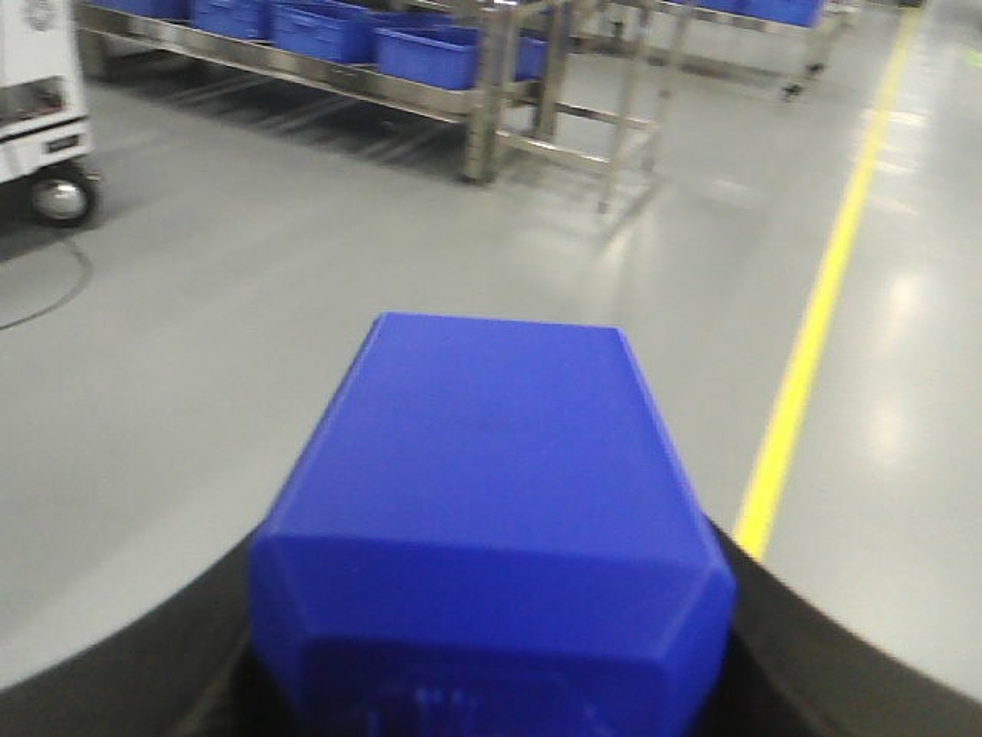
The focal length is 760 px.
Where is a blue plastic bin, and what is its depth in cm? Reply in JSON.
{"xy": [491, 447], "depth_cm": 9.4}
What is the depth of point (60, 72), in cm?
210.0
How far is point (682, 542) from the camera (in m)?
0.08
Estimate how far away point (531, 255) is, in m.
2.47
